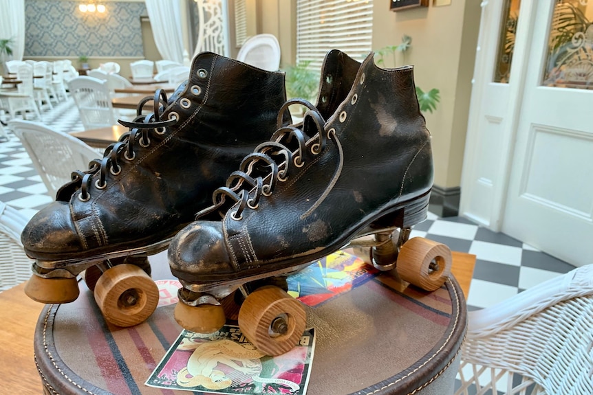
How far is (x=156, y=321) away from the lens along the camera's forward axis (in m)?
0.57

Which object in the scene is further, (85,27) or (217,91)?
(85,27)

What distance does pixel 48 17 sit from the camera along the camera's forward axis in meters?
10.5

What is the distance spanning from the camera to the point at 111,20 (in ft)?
36.0

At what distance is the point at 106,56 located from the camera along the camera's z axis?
11.2 m

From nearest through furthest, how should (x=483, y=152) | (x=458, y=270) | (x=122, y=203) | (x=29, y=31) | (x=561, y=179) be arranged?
(x=122, y=203)
(x=458, y=270)
(x=561, y=179)
(x=483, y=152)
(x=29, y=31)

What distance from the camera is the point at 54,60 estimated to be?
35.6 ft

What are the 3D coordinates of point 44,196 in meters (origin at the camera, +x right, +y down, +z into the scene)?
(-1.84, -0.01, 2.98)

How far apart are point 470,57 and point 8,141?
5.42 meters

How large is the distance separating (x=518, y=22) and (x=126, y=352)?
218cm

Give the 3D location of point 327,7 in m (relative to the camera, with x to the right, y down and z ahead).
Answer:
(0.27, -1.70, 3.65)

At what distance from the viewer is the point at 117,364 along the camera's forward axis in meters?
0.48

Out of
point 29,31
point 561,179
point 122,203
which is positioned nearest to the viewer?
point 122,203

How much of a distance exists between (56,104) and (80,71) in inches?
70.1

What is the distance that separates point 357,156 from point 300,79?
269 centimetres

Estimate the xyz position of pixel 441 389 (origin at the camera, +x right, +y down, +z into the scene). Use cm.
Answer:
(19, 25, 53)

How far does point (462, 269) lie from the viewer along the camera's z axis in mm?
1075

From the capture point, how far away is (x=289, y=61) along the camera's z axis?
14.5ft

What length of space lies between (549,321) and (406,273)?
23 cm

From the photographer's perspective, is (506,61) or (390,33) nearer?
(506,61)

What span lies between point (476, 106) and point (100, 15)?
11496 mm

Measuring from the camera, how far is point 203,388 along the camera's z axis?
17.4 inches

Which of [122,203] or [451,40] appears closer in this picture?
[122,203]
